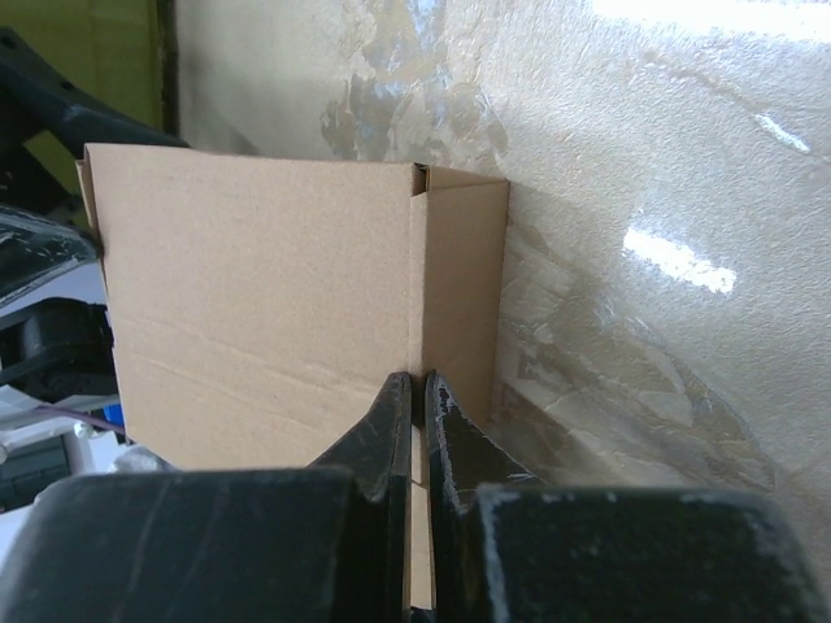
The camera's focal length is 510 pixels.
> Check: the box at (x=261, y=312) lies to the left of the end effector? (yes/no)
yes
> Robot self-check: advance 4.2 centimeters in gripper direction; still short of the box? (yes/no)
no
